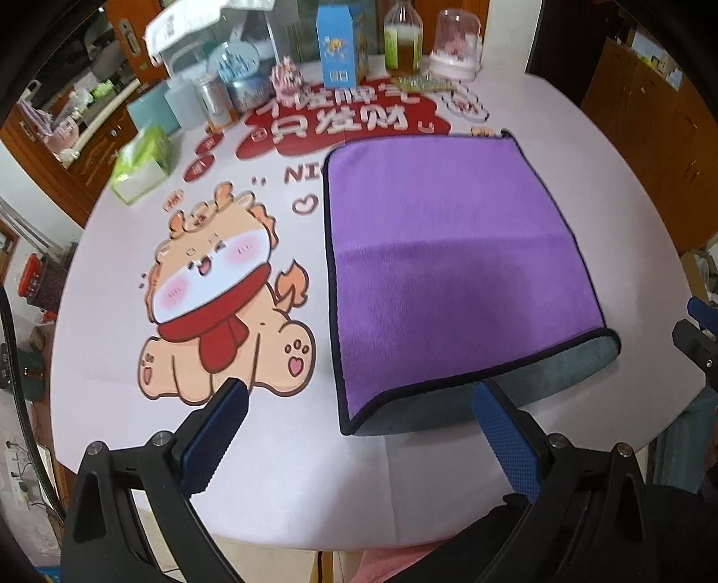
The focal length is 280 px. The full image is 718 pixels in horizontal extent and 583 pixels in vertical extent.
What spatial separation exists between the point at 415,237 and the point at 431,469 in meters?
0.213

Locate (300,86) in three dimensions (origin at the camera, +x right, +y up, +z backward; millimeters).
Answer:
(-101, 387, -370)

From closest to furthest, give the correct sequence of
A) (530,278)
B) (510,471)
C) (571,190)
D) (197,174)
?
(510,471), (530,278), (571,190), (197,174)

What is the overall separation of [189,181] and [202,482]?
417 mm

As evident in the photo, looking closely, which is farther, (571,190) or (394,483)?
(571,190)

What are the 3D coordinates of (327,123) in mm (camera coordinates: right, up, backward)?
(-46, 277, -355)

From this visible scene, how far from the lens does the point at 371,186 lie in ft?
0.955

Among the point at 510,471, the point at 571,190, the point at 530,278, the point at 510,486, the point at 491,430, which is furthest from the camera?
the point at 571,190

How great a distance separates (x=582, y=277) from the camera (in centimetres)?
23.8

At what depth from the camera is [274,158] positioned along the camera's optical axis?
1.082 feet

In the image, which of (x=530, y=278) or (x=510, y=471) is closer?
(x=510, y=471)

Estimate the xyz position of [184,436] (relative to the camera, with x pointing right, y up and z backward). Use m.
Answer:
(-0.055, -0.042, -0.068)

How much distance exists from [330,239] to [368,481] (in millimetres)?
225

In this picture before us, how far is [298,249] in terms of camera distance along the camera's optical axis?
271mm

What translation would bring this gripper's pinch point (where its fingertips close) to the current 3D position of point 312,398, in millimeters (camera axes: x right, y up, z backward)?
(-37, -43, -88)

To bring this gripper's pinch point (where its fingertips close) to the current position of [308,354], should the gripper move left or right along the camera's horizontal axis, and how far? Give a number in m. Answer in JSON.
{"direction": "left", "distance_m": 0.042}

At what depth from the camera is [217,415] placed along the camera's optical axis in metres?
0.084

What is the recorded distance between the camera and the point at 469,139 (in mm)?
322

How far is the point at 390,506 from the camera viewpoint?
0.181m

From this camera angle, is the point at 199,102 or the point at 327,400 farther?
the point at 199,102

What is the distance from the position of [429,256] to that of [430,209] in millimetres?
60

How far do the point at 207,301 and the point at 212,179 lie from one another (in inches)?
7.76

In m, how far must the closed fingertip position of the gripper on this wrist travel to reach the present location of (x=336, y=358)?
0.100

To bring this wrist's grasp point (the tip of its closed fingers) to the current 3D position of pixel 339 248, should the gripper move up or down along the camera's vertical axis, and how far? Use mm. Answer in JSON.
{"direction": "up", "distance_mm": 89}

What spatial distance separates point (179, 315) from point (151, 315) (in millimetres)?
47

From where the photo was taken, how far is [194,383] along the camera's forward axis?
226mm

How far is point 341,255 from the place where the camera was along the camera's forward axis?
0.260 meters
